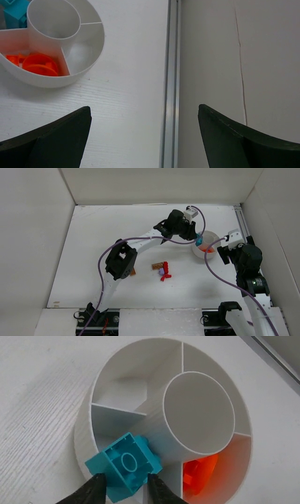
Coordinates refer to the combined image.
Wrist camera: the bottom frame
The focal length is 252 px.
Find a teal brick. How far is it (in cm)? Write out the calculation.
Pixel: (124, 465)
Endpoints: (110, 444), (140, 487)
Span in pixels = √((140 − 110)² + (487 − 444)²) = 52 px
Actual span ≈ 3.2 cm
Distance from the camera = focal length × actual span / span in pixels = 252 × 3.2 / 52 = 15.5 cm
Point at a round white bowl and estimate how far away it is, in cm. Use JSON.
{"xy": [86, 418], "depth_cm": 17.1}
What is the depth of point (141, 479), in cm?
15.3
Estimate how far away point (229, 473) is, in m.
0.22
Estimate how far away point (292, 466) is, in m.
0.38
